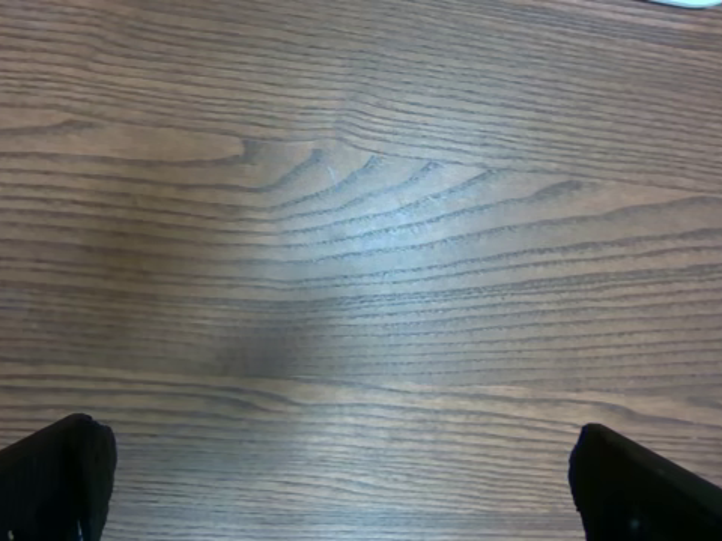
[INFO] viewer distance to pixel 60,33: 23.0 cm
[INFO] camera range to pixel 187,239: 24.5 cm
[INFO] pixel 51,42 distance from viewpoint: 23.0 cm
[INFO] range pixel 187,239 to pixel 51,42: 11.6 cm
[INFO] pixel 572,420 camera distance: 28.5 cm
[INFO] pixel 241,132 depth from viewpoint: 24.7 cm
